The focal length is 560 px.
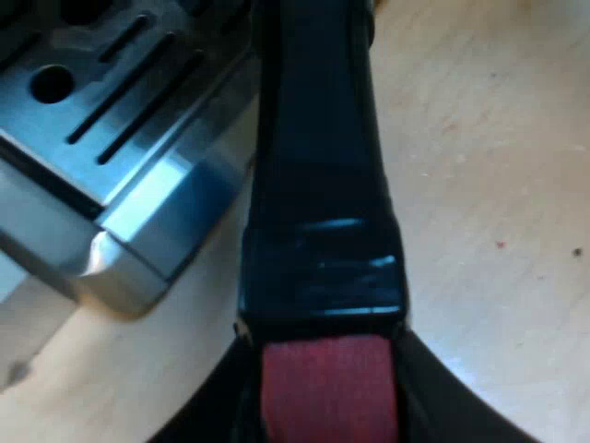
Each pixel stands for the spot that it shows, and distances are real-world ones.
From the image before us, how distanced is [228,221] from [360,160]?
7.22 inches

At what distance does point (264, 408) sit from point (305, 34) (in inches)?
2.84

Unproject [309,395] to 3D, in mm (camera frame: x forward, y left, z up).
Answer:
(83, -1, -24)

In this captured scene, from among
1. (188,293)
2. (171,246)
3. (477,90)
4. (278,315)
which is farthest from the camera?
(477,90)

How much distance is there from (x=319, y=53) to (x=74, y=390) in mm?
202

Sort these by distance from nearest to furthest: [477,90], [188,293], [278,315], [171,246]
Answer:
[278,315], [171,246], [188,293], [477,90]

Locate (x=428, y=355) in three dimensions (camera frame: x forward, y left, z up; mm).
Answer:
(95, -21, -20)

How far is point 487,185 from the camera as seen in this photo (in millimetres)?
281

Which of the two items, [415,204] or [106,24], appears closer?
[106,24]

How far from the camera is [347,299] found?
0.279ft

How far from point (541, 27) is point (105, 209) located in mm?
256

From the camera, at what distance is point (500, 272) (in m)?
0.264

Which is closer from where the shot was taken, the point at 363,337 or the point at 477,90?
the point at 363,337

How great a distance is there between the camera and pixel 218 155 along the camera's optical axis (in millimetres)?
239

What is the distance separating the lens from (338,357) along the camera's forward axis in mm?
85

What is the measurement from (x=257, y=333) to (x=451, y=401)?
0.099 ft

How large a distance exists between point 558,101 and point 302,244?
25.9 cm

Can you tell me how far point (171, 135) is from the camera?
23.0cm

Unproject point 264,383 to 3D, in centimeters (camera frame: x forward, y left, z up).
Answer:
(8.6, 0.6, -2.3)

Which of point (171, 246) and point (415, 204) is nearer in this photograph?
point (171, 246)

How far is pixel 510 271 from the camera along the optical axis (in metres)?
0.264

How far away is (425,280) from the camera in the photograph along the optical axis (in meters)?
0.264

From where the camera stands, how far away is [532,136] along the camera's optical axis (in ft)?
0.954
